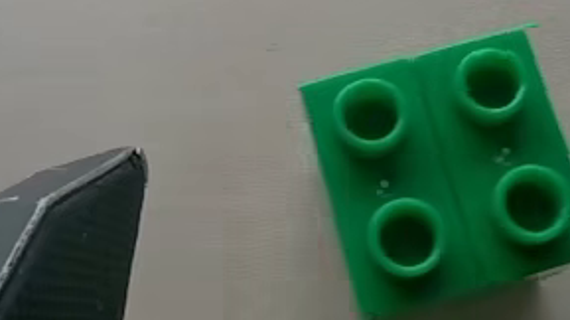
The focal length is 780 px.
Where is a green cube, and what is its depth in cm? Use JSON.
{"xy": [442, 151], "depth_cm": 10.7}
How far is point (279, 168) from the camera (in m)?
0.140
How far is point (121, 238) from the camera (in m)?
0.092
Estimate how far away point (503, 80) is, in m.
0.111
